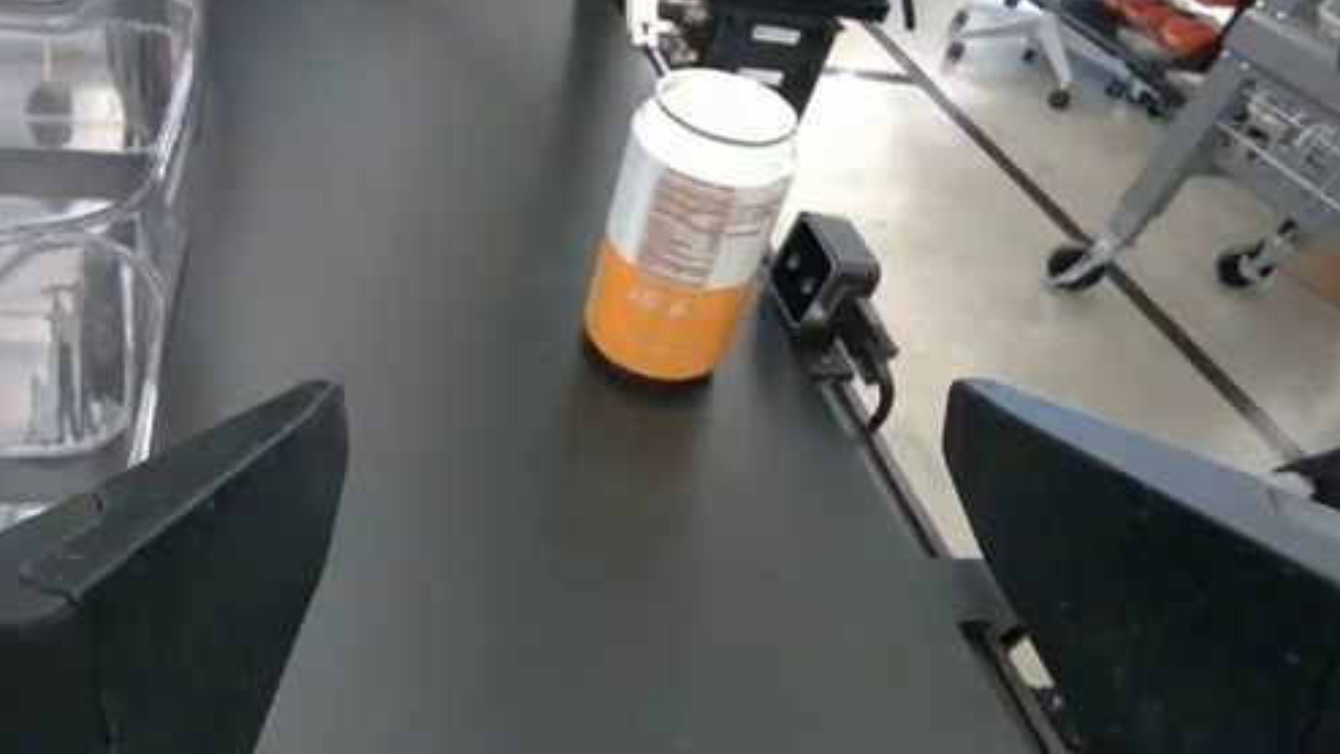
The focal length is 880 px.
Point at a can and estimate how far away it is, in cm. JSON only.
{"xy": [709, 158], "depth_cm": 31.6}
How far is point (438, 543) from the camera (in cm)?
29.9
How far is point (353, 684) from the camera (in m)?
0.257
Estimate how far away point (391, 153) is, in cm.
48.1
